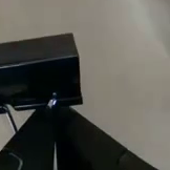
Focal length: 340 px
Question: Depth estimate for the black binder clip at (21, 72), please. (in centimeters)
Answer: 9.6 cm

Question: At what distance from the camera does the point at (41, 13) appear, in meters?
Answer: 0.125 m

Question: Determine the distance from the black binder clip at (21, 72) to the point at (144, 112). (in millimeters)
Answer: 56 mm

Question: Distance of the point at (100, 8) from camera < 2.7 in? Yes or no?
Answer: no

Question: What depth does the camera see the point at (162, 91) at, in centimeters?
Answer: 13.1 cm

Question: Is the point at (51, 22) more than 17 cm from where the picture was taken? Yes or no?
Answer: no

